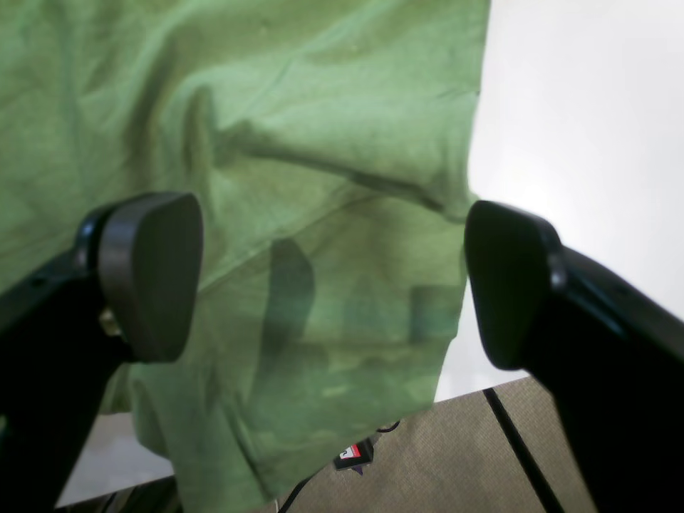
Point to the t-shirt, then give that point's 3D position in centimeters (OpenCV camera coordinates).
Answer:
(86, 107), at (-12.4, -7.2, 18.5)

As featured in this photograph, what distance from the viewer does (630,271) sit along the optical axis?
174mm

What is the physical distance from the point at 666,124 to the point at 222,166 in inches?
7.49

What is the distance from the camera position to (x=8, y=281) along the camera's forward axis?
20.5cm

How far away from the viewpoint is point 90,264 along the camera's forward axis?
68 mm

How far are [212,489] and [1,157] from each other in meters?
0.204

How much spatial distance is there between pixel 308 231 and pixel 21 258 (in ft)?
0.517

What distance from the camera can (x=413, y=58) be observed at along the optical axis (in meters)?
0.168

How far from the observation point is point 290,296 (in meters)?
0.189

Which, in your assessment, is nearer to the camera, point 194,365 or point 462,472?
point 194,365

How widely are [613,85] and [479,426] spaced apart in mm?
899

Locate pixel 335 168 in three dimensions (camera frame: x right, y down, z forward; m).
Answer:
(-0.003, -0.039, 0.173)

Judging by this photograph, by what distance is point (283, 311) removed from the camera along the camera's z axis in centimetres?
19.0

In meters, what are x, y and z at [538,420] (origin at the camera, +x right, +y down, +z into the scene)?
(0.426, 0.356, 0.860)

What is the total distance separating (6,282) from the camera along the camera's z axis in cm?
20.5

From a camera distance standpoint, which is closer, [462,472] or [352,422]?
[352,422]

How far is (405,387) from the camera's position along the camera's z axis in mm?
190
